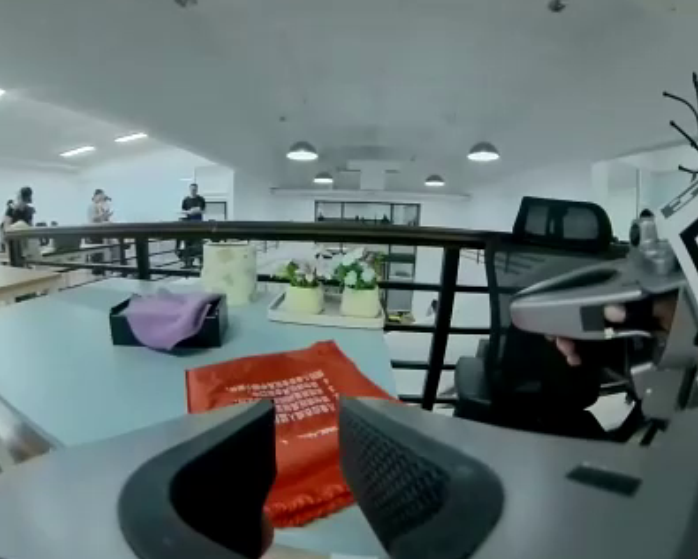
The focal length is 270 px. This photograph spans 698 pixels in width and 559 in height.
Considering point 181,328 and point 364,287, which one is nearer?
point 181,328

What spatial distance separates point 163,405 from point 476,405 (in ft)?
1.98

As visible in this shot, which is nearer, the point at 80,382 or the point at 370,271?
the point at 80,382

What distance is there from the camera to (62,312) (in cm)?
51.1

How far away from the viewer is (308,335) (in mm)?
615

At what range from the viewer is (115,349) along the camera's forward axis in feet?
1.35

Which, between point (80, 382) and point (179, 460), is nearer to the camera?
point (179, 460)

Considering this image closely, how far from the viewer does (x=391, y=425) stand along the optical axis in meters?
0.09

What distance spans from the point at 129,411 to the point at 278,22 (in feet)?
11.91

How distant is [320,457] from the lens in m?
0.25

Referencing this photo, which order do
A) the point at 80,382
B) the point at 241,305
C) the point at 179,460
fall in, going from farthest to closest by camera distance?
1. the point at 241,305
2. the point at 80,382
3. the point at 179,460

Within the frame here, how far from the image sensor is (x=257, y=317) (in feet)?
2.27

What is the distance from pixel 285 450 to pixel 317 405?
0.10 m

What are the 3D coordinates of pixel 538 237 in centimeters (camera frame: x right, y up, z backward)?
(66.9, 13.9, -85.9)

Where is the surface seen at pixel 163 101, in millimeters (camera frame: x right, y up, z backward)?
(-2132, 2131, -2310)

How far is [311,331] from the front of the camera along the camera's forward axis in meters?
0.64

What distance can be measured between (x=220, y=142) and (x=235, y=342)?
4518 mm

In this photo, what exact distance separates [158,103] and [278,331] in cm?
340.1

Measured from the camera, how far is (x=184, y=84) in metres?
2.40

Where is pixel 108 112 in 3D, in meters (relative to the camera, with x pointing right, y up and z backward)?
(-2.370, 1.712, -1.747)

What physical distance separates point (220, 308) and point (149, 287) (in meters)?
0.62

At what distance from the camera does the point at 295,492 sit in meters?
0.21

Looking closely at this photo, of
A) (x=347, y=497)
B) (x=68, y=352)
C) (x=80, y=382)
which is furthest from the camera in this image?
(x=68, y=352)
